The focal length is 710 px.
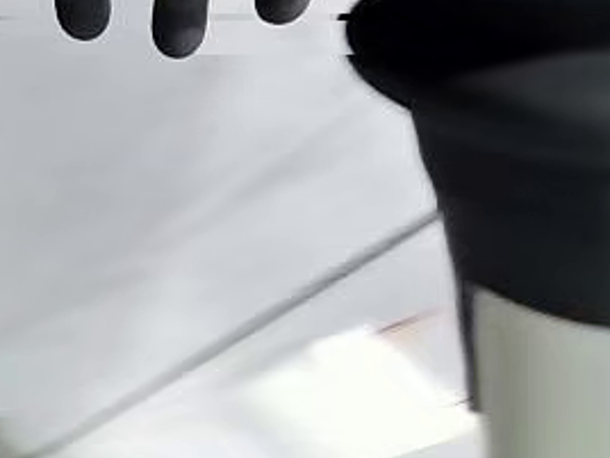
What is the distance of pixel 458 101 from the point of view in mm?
81

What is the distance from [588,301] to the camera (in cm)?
9.4

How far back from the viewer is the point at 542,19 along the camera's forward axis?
72 mm

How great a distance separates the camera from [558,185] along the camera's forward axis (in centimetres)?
8.4

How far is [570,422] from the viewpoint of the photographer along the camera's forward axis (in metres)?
0.106

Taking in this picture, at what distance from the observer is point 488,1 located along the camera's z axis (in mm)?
72

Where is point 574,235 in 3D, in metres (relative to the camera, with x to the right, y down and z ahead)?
(0.029, 0.000, 0.088)

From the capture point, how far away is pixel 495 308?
0.105 meters

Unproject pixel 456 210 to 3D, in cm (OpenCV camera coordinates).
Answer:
(1.9, -0.3, 9.8)

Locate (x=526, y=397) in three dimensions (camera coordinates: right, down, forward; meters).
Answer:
(0.029, 0.023, 0.109)

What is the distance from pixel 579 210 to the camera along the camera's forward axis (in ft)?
0.281

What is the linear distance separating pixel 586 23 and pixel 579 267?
0.102 feet

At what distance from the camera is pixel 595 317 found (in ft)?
0.312
